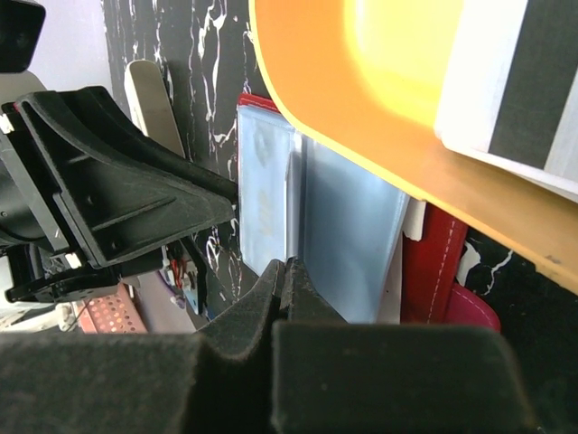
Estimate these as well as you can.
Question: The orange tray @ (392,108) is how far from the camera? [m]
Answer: 0.128 m.

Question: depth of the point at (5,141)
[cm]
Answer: 21.0 cm.

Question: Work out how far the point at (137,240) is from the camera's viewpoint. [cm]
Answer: 24.0 cm.

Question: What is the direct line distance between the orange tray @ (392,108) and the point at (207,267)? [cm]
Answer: 29.5 cm.

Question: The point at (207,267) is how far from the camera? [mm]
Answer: 387 mm.

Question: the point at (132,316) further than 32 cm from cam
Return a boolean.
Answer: True

